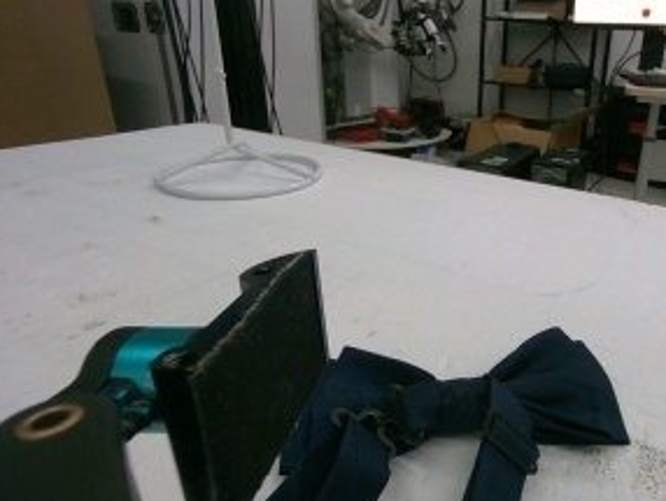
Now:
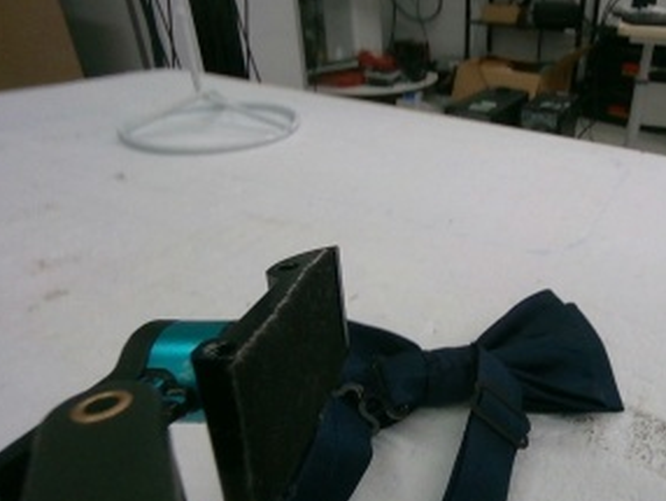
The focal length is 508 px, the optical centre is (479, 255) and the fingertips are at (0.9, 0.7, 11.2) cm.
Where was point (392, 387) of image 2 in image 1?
[408, 414]
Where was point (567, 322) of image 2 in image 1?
[575, 358]
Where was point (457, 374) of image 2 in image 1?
[470, 402]
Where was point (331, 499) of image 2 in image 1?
out of view
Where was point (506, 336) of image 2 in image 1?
[517, 370]
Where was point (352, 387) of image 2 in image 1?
[371, 413]
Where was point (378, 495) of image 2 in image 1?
out of view
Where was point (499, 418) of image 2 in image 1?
[510, 444]
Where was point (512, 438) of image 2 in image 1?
[522, 463]
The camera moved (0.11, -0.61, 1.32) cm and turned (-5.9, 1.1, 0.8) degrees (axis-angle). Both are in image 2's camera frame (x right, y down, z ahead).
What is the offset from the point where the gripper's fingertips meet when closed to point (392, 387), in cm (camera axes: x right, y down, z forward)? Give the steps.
Same point in image 1: (408, 414)
Lens distortion: small
With the camera's turn undone = (408, 414) rotated by (5.9, -1.1, -0.8) degrees = (402, 360)
Parallax in y = 360 - 387 = -27 px
Pixels from centre = 360 - 255 = 105 px
Depth = (focal length · move down - pixels from centre · move ahead) / parallax = (508 · (-0.61) - 105 · 1.32) / (-27) = (-309.88 - 138.6) / (-27) = -448.48 / (-27) = 16.6 cm
Right of the camera = (x - centre x) · depth / focal length = (392 - 479) · 16.6 / 508 = -2.8 cm
Down from the camera = (y - centre y) · depth / focal length = (387 - 255) · 16.6 / 508 = 4.3 cm
From the fingertips = (right, down, depth) - fingertips = (-2.8, 4.3, 16.6) - (0.9, 0.7, 11.2) = (-3.7, 3.6, 5.4) cm
Is that point where the fingertips would close? no
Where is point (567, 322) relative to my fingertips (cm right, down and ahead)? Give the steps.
Same point in image 1: (575, 358)
Lens distortion: small
With the camera's turn undone = (575, 358) rotated by (5.9, -1.1, -0.8) degrees = (565, 303)
Parallax in y = 303 - 322 = -19 px
Pixels from centre = 303 - 255 = 48 px
Depth = (focal length · move down - pixels from centre · move ahead) / parallax = (508 · (-0.61) - 48 · 1.32) / (-19) = (-309.88 - 63.36) / (-19) = -373.24 / (-19) = 19.6 cm
Right of the camera = (x - centre x) · depth / focal length = (567 - 479) · 19.6 / 508 = 3.4 cm
Down from the camera = (y - centre y) · depth / focal length = (322 - 255) · 19.6 / 508 = 2.6 cm
From the fingertips = (right, down, depth) - fingertips = (3.4, 2.6, 19.6) - (0.9, 0.7, 11.2) = (2.5, 1.9, 8.4) cm
Is that point where the fingertips would close? no
